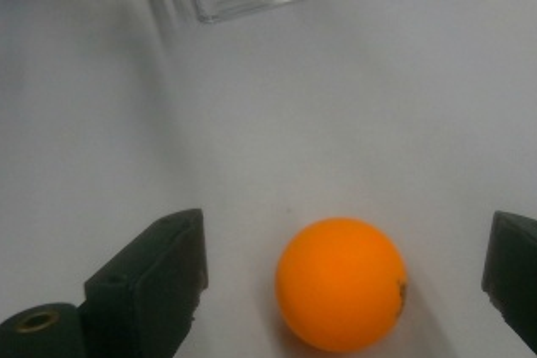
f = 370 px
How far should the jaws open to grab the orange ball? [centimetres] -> 3.7 cm
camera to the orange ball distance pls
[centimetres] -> 9.9 cm
